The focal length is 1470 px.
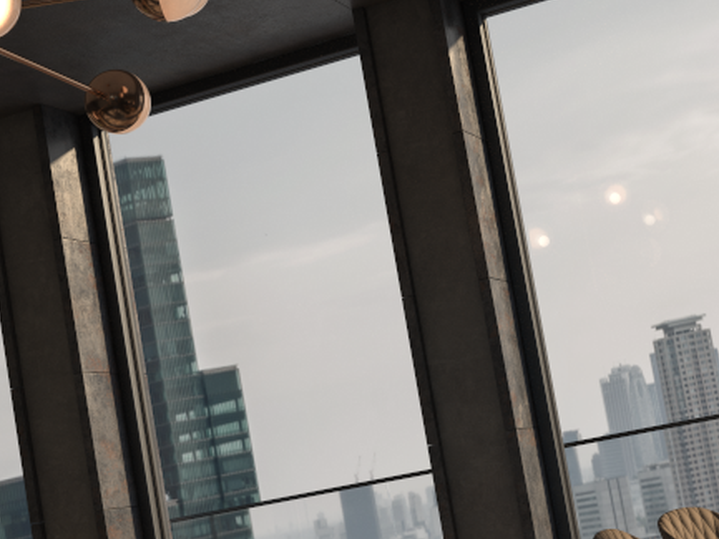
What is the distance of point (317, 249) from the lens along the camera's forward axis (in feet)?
21.0

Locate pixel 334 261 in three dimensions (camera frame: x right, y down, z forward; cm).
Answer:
(-10, -3, 637)

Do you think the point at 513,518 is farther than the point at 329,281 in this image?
No

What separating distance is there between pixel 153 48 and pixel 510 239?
1.66 metres

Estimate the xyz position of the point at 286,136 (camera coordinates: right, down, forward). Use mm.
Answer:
(-308, -572, 6523)

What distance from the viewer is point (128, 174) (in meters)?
6.86

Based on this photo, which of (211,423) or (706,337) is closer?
(706,337)

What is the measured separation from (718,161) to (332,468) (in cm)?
208

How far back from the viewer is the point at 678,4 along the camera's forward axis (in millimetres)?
5797

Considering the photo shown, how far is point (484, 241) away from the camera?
577 centimetres

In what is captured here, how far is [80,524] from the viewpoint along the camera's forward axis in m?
6.50

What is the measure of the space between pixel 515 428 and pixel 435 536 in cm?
70

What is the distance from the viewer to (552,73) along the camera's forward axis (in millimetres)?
6005

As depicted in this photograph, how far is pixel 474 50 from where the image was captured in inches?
241

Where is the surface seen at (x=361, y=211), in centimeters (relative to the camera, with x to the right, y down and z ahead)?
(1, -24, 634)

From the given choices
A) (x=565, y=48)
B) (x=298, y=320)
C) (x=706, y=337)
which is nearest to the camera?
(x=706, y=337)

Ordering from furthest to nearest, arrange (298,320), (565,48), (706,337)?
(298,320)
(565,48)
(706,337)

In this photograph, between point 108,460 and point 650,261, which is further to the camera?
point 108,460

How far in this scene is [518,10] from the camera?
240 inches

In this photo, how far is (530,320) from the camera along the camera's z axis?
19.4 feet

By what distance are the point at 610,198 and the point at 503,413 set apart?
0.98m

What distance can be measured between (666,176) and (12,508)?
3408 millimetres

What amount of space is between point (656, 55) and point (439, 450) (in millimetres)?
1796
